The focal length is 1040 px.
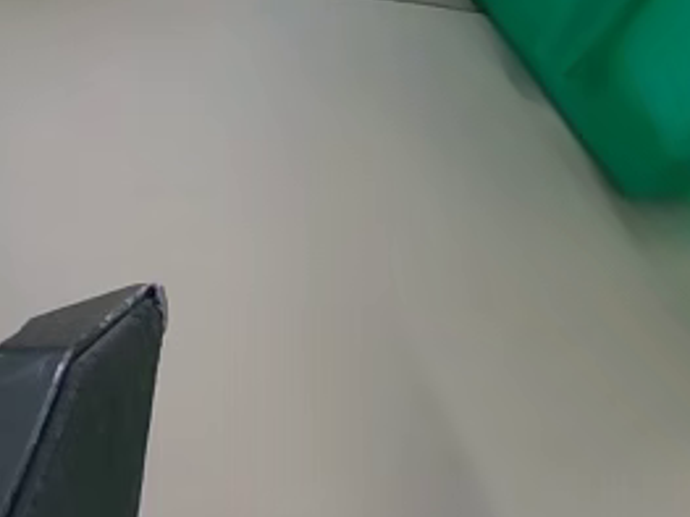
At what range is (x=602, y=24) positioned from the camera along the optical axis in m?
0.240

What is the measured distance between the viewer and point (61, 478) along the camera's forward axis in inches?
2.82

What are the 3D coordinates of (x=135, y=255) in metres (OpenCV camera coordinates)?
(-0.033, 0.000, 0.165)

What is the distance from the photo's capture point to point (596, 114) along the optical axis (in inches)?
9.58

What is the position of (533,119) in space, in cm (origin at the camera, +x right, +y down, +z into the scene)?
(4.6, -3.4, 25.1)

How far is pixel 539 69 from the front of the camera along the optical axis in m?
0.259

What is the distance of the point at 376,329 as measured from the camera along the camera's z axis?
18.2 cm

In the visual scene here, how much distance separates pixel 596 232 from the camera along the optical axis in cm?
23.2

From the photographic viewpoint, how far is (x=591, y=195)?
9.46 inches

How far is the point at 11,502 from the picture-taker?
0.065m

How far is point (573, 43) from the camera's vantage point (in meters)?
0.247
